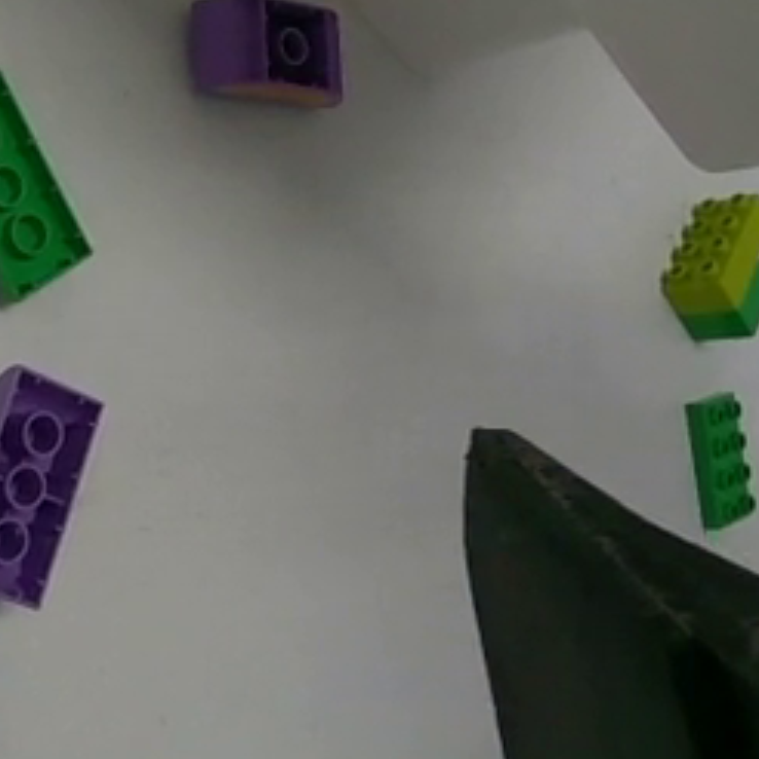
- What's the minimum gripper opening that fits around the yellow-green lego located at (x=708, y=282)?
1) 0.7 in
2) 1.0 in
3) 1.4 in
4) 0.4 in
- 3) 1.4 in
- Ranking the yellow-green lego located at (x=708, y=282) and the purple brick located at (x=29, y=430) by distance from the camera, which comes out farther?
1) the purple brick
2) the yellow-green lego
- 2) the yellow-green lego
- Report the point-to-point distance between the yellow-green lego located at (x=708, y=282) and the purple brick located at (x=29, y=430).
1) 14.5 in
2) 22.2 in
3) 33.9 in
4) 51.8 in
- 1) 14.5 in
